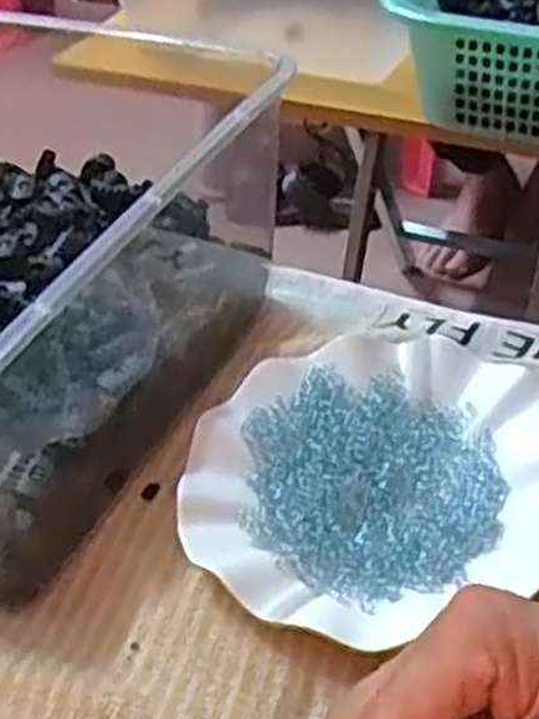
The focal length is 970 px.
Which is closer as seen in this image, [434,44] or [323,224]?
[434,44]

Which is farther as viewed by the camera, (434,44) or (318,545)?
(434,44)

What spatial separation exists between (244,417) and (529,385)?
0.143 meters

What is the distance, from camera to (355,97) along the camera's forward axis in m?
0.767

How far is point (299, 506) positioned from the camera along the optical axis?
441 millimetres

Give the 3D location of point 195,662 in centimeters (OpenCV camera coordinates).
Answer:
(-3.1, 12.7, 40.0)

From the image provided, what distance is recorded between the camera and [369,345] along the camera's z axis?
0.510m

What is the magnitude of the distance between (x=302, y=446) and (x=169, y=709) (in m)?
0.139

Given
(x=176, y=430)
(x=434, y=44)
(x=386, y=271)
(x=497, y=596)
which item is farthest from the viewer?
(x=386, y=271)

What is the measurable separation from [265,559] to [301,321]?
182 millimetres

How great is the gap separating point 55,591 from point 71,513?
36 mm

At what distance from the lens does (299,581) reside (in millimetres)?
410

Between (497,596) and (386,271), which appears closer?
(497,596)

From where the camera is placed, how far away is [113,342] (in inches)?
18.05

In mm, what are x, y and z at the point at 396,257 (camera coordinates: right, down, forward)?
(188, -148, 1420)

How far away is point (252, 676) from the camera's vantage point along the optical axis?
0.392 meters

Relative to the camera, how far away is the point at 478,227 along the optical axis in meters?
1.461

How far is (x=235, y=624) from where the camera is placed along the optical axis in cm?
41.0

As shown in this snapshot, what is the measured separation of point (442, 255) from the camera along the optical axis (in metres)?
1.394

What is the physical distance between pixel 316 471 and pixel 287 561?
51 millimetres

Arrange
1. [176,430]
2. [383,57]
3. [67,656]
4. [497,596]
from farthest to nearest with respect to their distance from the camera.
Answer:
1. [383,57]
2. [176,430]
3. [67,656]
4. [497,596]

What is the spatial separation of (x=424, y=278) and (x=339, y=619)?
3.548ft

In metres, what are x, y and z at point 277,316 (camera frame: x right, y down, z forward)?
(0.005, -0.025, 0.567)
